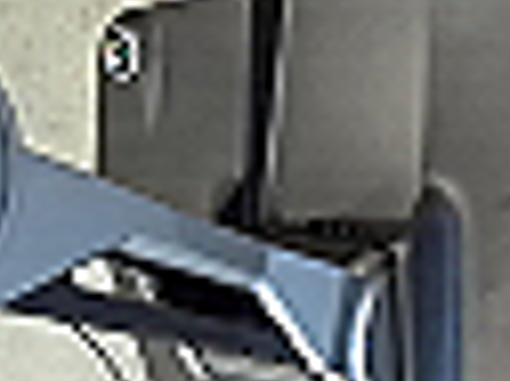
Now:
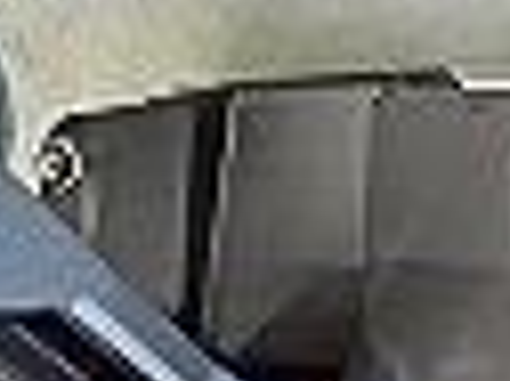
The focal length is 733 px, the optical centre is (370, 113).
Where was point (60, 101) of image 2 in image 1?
[99, 22]
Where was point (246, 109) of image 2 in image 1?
out of view
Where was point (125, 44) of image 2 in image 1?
out of view
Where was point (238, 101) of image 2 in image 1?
out of view
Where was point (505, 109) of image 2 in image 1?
out of view
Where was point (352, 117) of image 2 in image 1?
out of view
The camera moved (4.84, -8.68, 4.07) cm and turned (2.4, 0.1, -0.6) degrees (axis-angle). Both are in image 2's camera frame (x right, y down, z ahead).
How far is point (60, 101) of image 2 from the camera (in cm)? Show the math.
Match in image 1: (99, 22)
Lens distortion: small
With the camera's turn undone = (99, 22) rotated by (-2.4, -0.1, 0.6) degrees = (100, 50)
Shift in y = 50 − 101 = -51 px
Pixels from centre = 50 − 113 = -63 px
Depth = (focal length × move down − pixels from centre × move ahead) / shift = (733 × (-8.68) − (-63) × 4.07) / (-51) = (-6362.44 − (-256.41)) / (-51) = -6106.03 / (-51) = 119.7 cm
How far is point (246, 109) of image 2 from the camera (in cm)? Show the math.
Match in image 1: out of view, so can't triangulate
Estimated depth ≈ 69.9 cm
